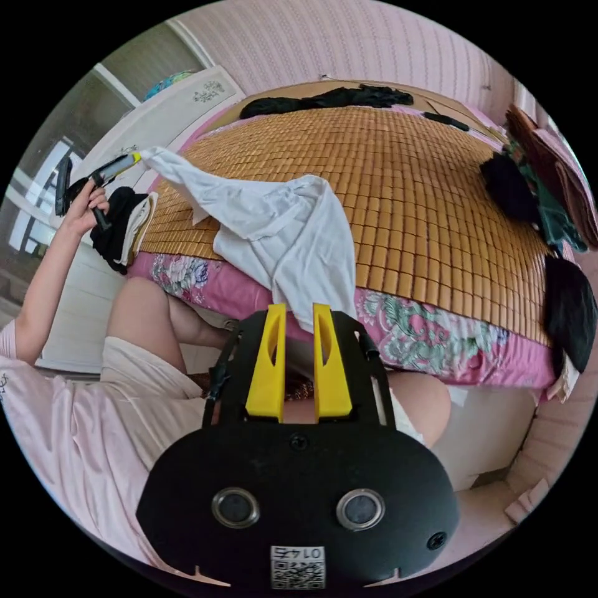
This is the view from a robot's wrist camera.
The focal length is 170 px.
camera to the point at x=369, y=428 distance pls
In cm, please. I'd say 4.6 cm.
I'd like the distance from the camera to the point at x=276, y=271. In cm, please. Around 31.5 cm.
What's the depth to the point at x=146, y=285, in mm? I'd estimate 398 mm.
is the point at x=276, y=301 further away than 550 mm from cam no
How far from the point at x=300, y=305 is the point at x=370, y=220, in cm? Around 21.1 cm, point to point.
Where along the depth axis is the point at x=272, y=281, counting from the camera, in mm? The point at x=272, y=281 sits about 317 mm away.
